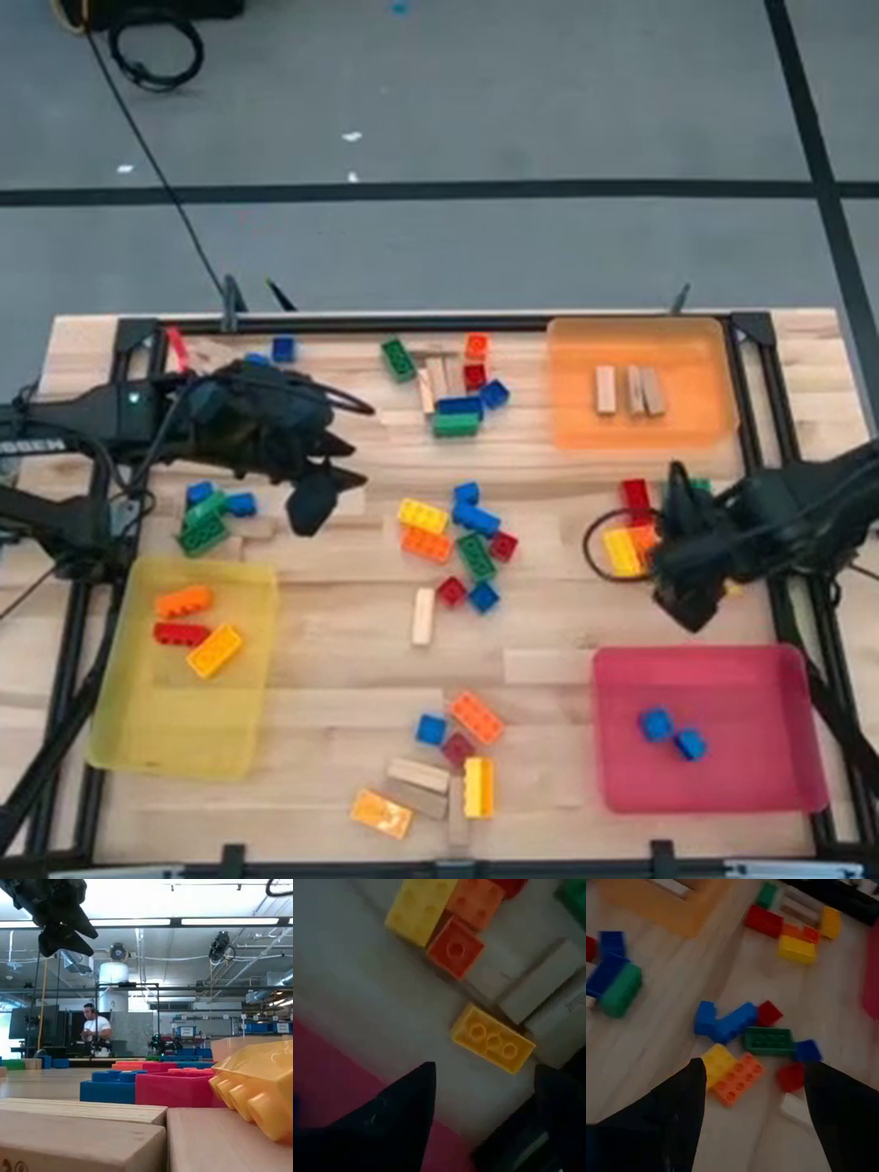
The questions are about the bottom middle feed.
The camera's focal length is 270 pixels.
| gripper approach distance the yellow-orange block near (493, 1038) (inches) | 4.1 |
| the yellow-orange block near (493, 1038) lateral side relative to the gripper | right |
